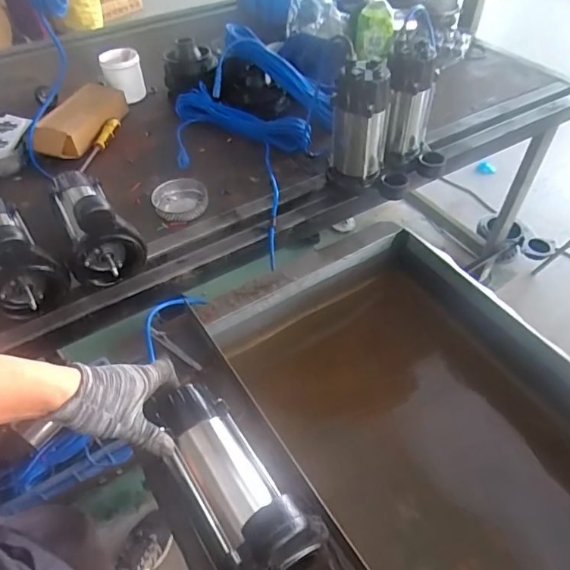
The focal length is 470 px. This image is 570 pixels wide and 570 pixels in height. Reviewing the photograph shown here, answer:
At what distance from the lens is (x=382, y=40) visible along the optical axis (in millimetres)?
1182

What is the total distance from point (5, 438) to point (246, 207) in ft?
2.89

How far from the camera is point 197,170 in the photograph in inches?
39.23

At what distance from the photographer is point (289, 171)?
3.300ft

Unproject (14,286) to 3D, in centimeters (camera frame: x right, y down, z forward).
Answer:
(-41.3, 0.1, 72.3)

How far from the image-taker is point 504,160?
2094 mm

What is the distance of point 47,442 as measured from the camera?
123.0cm

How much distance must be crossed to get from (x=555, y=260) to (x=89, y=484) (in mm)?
1689

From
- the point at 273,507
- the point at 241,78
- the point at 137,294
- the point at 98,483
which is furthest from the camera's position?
the point at 98,483

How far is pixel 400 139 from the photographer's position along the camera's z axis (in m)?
0.94

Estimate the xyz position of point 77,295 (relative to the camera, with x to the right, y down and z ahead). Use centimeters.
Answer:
(-33.6, 1.7, 76.6)

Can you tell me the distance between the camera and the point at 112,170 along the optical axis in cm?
100.3

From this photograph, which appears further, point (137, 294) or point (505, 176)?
point (505, 176)

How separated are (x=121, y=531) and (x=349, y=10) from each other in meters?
1.57

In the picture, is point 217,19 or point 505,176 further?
point 505,176

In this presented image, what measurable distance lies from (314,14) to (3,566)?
139.5cm

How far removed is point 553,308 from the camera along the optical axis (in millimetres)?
1678

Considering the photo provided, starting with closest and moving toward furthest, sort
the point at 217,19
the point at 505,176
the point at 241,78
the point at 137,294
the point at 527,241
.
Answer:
the point at 137,294 < the point at 241,78 < the point at 217,19 < the point at 527,241 < the point at 505,176

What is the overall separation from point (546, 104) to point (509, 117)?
99 mm

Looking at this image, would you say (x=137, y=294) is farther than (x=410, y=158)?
No

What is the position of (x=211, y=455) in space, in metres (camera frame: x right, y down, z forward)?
(-0.080, 0.186, 0.521)

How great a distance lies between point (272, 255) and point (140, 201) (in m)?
0.28

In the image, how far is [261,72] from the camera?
1.07m
